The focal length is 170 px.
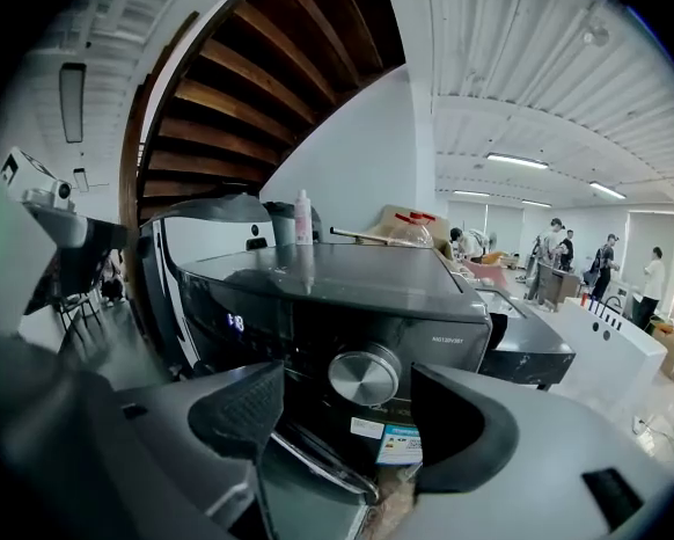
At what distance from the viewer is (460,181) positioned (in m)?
4.381

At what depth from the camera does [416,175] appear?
1352 mm

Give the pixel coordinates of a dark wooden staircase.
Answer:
(280, 63)

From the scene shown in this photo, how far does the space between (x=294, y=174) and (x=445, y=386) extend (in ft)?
6.566

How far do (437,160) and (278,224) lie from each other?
4251 millimetres

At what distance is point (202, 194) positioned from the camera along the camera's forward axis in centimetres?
65.5

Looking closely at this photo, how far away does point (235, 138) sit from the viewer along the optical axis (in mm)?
1179

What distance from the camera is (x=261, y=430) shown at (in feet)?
0.205

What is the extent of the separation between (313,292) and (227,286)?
131mm

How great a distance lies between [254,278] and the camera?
23.1cm

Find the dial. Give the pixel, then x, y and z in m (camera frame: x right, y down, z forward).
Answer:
[365,374], at (0.024, 0.089, 0.133)

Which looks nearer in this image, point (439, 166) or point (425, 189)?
point (425, 189)

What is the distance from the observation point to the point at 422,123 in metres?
1.385

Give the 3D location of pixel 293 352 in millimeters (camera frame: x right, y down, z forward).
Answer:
(-49, 92, 180)

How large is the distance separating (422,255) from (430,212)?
184.0cm

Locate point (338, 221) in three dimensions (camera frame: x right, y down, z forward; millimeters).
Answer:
(16, -474, 1695)

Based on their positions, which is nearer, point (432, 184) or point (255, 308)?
point (255, 308)

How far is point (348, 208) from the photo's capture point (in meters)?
1.624
